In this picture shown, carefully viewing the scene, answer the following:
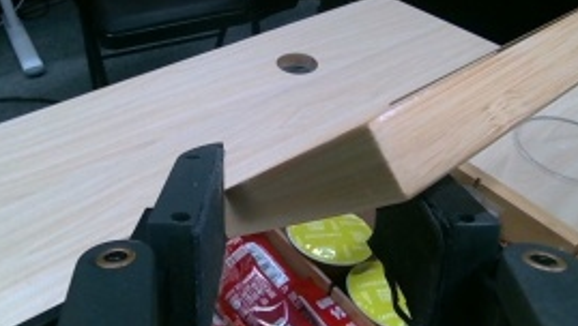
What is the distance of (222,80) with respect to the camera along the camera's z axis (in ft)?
1.745

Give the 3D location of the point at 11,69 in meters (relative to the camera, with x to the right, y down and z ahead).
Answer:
(-1.024, -0.346, 1.660)

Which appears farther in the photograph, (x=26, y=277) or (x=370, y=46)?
(x=370, y=46)

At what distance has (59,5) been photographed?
2061 millimetres

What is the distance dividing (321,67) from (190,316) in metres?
0.512

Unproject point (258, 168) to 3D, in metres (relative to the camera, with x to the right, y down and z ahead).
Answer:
(-0.028, 0.005, 0.426)

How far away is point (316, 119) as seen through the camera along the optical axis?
0.487m

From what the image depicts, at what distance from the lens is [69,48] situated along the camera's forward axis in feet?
5.885

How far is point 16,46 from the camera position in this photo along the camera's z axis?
1.713 meters

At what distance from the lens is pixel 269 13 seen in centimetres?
181.7

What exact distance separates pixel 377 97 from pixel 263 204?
44.4cm

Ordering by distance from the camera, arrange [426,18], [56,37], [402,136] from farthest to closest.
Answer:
[56,37], [426,18], [402,136]

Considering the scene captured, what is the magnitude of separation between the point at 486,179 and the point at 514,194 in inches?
0.77

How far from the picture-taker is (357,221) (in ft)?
0.960

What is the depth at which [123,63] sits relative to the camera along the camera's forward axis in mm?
1657

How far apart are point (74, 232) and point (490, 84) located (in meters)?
0.351

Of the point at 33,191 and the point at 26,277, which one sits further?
the point at 33,191

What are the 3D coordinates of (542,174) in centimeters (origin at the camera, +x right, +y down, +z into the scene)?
(16.6, 0.8, 31.4)

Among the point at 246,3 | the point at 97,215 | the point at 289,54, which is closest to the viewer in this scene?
the point at 97,215

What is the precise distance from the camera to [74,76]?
5.435 ft

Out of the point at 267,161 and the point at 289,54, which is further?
the point at 289,54

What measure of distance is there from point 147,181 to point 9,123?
0.563ft

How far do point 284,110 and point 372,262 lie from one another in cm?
25.6
